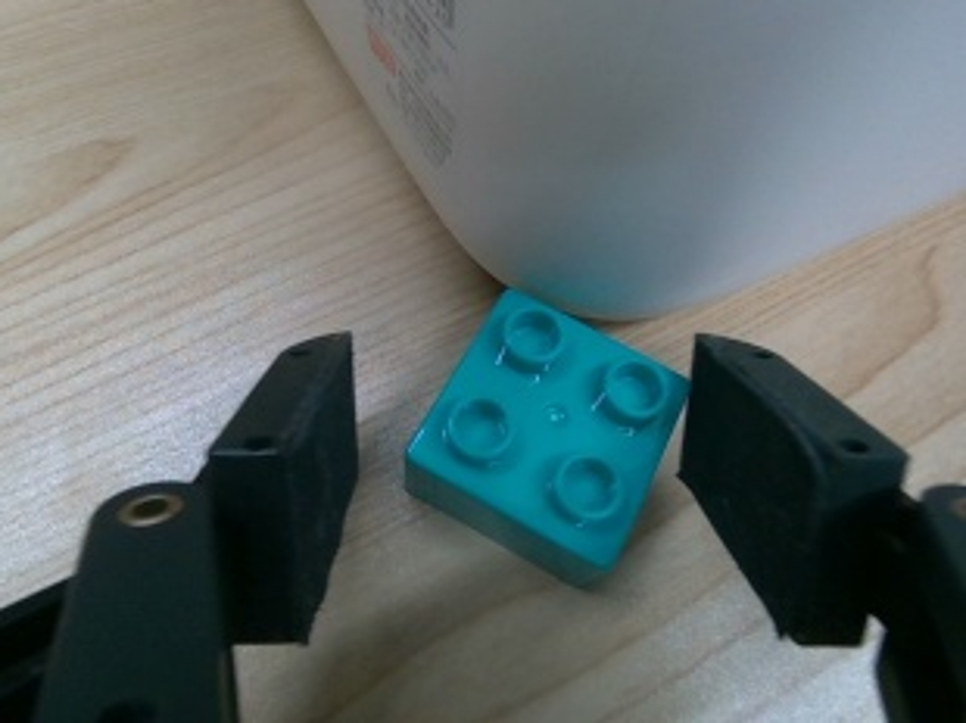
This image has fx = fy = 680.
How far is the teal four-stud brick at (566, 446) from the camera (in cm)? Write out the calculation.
Real span: about 3.1 cm
Edge pixels: (448, 380), (647, 491)
Span in the image = sqrt((647 - 448)^2 + (491 - 380)^2) = 228 px
Distance from the camera = focal length * real span / span in the image = 680 * 3.1 / 228 = 9.2 cm
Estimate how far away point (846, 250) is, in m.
0.14
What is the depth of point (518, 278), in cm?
10.5
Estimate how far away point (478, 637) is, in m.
0.10
